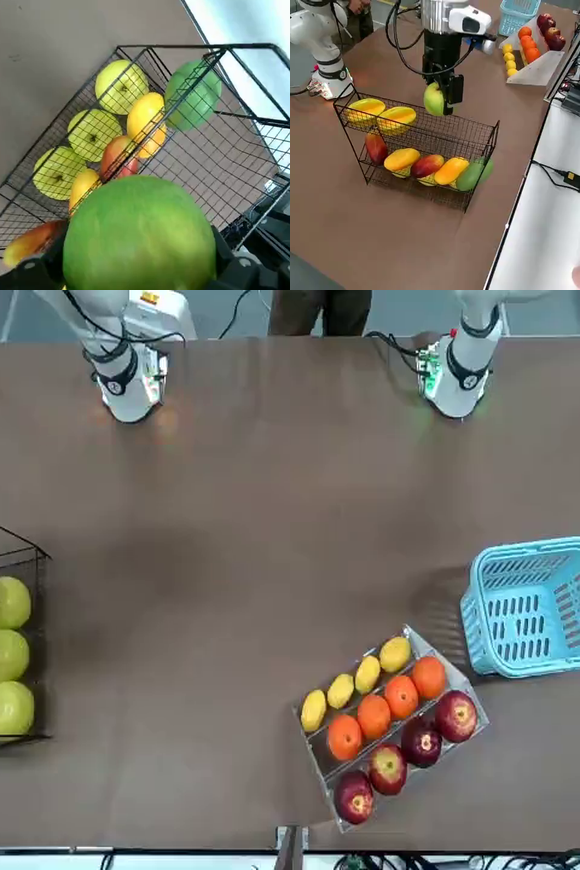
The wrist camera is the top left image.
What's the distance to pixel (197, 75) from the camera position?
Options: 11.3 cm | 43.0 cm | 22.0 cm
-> 22.0 cm
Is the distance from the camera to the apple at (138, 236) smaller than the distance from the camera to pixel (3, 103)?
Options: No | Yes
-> Yes
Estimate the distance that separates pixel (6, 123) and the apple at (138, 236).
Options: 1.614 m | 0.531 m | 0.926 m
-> 0.531 m
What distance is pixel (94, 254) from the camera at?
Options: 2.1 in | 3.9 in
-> 3.9 in
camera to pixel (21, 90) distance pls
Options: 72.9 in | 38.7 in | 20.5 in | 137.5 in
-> 20.5 in
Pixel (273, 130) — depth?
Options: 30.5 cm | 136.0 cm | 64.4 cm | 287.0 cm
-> 64.4 cm
